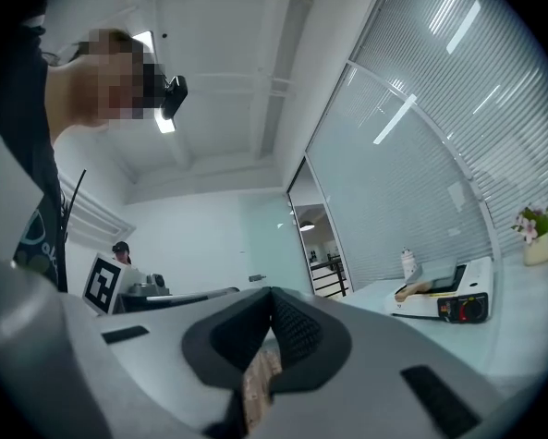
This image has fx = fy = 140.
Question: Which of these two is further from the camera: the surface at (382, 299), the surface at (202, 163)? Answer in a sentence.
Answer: Of the surface at (382, 299) and the surface at (202, 163), the camera is farther from the surface at (202, 163).

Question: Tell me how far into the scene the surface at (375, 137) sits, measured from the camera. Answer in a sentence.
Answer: Relative to the camera, the surface at (375, 137) sits at a depth of 30 inches.

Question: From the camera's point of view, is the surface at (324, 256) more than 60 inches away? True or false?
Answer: True

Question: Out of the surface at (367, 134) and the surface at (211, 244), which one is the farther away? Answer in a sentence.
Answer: Seen from the camera, of the surface at (367, 134) and the surface at (211, 244) the further one is the surface at (211, 244).

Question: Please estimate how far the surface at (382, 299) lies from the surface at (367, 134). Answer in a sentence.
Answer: Measured point to point, the surface at (382, 299) and the surface at (367, 134) are 42 inches apart.

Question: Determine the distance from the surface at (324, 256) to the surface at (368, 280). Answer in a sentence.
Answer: The distance from the surface at (324, 256) to the surface at (368, 280) is 81 inches.

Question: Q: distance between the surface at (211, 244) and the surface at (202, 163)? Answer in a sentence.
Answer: The surface at (202, 163) lies at a distance from the surface at (211, 244) of about 68 inches.

